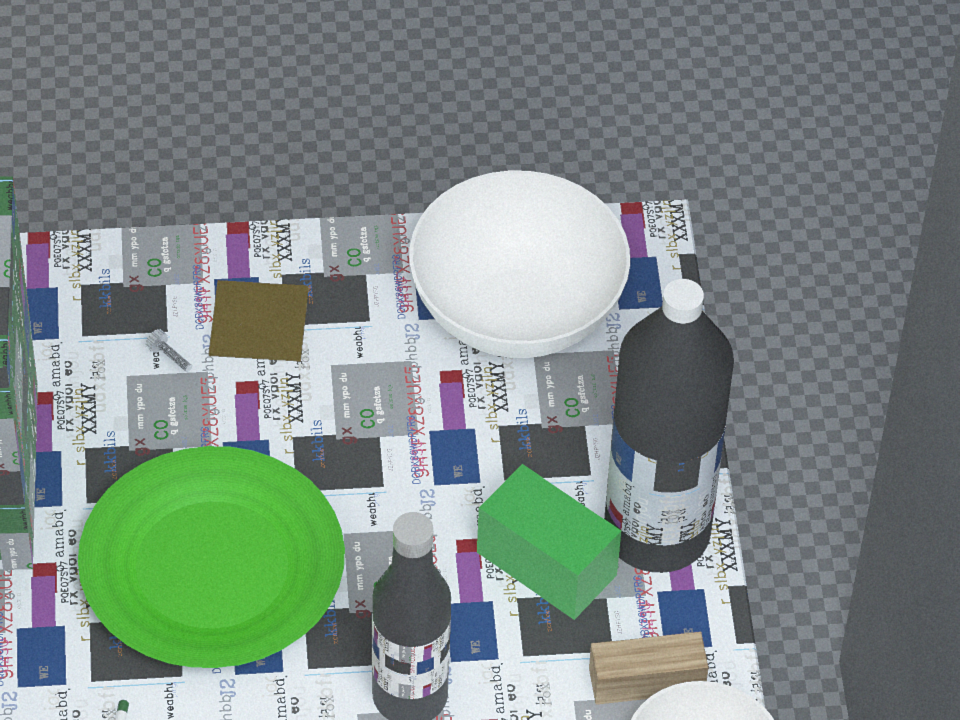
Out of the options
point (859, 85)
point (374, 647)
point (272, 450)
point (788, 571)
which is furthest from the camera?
point (859, 85)

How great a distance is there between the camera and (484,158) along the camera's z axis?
4.305m

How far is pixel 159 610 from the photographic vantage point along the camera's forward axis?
9.748 feet

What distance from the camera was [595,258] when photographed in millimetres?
3166

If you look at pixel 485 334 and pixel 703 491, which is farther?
pixel 485 334

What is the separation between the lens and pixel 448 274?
3.167 m

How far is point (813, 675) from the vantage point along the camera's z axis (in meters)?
3.894

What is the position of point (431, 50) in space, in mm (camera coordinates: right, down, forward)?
(-57, -366, 4402)

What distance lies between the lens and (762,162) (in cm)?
431.1

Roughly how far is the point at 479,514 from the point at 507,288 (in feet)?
0.904

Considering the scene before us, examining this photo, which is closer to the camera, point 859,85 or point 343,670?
point 343,670

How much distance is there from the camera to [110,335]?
3.140m

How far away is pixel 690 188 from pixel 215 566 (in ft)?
4.637

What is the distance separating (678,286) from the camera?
2.791 m

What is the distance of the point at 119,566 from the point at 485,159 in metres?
1.405

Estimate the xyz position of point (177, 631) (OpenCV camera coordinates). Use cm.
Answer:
(-24.0, 21.6, 295.5)

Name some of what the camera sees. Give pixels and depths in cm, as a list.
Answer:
- tile (258, 320): 314.7 cm
- bowl (519, 262): 319.0 cm

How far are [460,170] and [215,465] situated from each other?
1.299m
